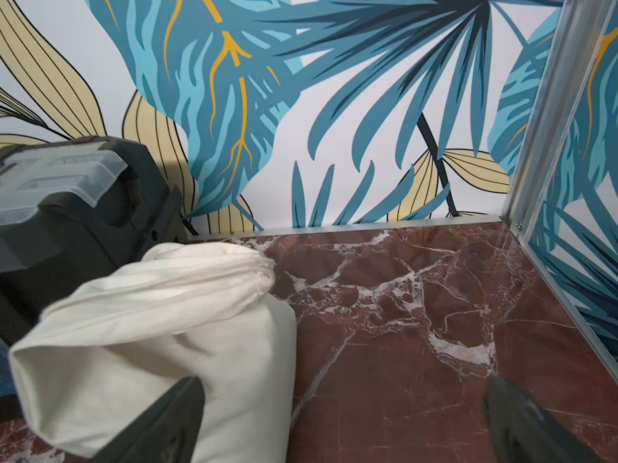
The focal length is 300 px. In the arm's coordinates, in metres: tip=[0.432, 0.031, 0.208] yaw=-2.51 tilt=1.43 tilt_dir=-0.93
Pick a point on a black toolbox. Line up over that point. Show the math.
Black toolbox: pixel (17, 218)
Where the gripper would land: below the image
Error right in the image ≈ -0.225 m
Error up in the image ≈ 0.116 m
Image right, in the arm's axes = (cos(yaw), sin(yaw)) = (cos(-2.51), sin(-2.51)) = (-0.807, -0.590)
Image up, in the arm's axes = (-sin(yaw), cos(yaw)) = (0.590, -0.807)
Move = error right × image right + error up × image up = -0.225 × (-0.807, -0.590) + 0.116 × (0.590, -0.807) = (0.250, 0.039) m
New position = tip + move = (0.432, 0.031) + (0.250, 0.039) = (0.682, 0.070) m
Distance to move = √(0.250² + 0.039²) = 0.253 m
Already lined up (within 0.02 m)? 0.253 ≥ 0.02, so no
